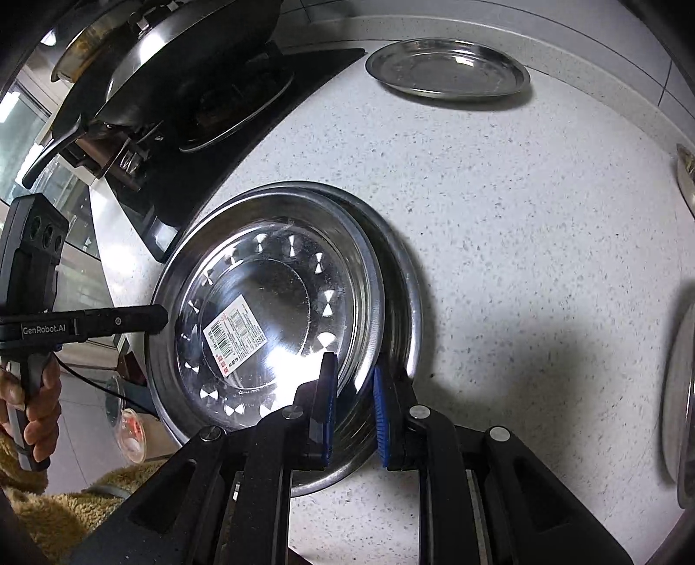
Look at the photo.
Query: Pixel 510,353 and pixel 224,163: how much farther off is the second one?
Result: 125 mm
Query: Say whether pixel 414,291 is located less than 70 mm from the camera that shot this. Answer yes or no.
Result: no
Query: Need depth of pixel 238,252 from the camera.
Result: 174 mm
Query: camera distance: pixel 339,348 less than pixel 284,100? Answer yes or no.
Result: yes
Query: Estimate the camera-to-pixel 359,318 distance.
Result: 131 mm
